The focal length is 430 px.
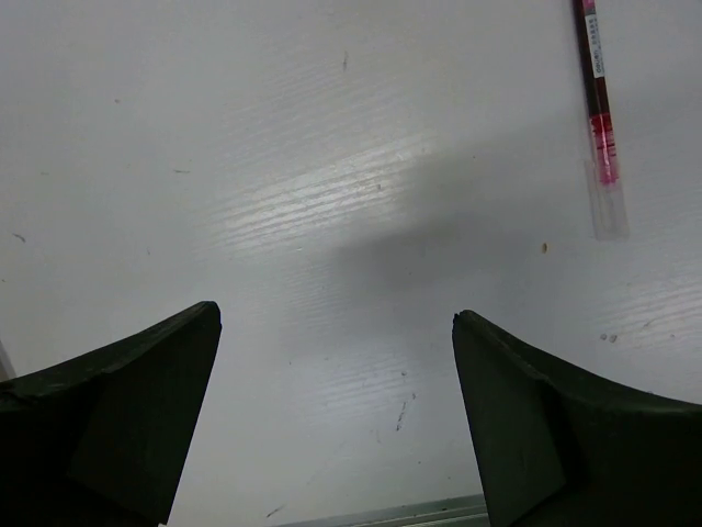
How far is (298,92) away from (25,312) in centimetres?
24.3

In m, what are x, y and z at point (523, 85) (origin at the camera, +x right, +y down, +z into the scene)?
(0.090, -0.095, 0.223)

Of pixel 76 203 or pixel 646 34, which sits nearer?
pixel 646 34

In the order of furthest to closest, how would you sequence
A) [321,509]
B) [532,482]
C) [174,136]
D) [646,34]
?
[321,509] > [174,136] > [646,34] > [532,482]

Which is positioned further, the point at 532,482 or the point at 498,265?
the point at 498,265

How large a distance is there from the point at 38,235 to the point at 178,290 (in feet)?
0.342

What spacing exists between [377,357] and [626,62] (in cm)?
20.6

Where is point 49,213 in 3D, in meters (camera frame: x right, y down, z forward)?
(-0.198, -0.035, 0.280)

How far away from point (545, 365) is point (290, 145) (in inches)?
7.70

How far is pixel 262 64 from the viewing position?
0.793 ft

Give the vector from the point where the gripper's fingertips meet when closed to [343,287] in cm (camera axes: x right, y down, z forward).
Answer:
(0.2, -0.5, 10.9)

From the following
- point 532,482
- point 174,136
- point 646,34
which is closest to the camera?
point 532,482

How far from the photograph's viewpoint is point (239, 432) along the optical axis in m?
0.288

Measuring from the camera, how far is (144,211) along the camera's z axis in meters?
0.269

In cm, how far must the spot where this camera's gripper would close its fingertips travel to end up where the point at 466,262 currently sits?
12.1

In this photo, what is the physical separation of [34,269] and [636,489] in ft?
1.132

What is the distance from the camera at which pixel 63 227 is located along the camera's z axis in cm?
28.0

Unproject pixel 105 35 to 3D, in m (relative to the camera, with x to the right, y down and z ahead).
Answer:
(-0.145, -0.137, 0.253)

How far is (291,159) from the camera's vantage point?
0.817ft

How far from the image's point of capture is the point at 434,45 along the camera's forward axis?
0.226m

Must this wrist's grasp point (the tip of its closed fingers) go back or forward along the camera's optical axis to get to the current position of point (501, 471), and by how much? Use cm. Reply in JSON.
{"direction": "back", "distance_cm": 4.9}

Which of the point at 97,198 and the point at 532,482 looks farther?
the point at 97,198

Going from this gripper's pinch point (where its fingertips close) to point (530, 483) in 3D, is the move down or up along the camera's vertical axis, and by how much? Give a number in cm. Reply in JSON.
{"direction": "down", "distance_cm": 2.6}

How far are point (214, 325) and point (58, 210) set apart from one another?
0.203m

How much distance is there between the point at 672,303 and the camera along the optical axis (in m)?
0.231

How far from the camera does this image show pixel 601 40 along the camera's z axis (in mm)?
214

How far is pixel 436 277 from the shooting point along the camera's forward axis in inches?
9.79
